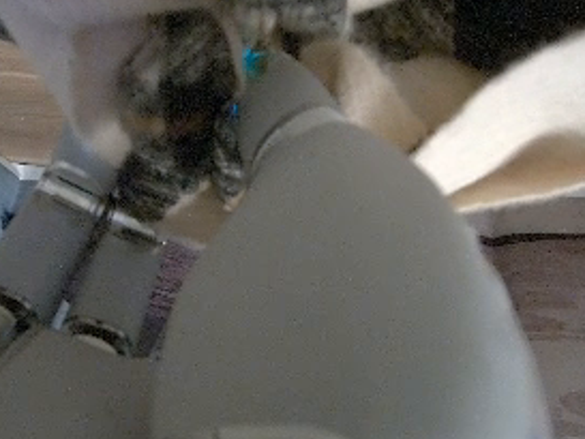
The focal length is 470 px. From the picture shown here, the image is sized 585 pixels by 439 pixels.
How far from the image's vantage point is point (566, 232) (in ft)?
1.37

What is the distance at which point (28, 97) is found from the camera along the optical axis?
0.36 metres

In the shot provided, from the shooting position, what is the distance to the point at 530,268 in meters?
0.41

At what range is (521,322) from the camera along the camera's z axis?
387mm
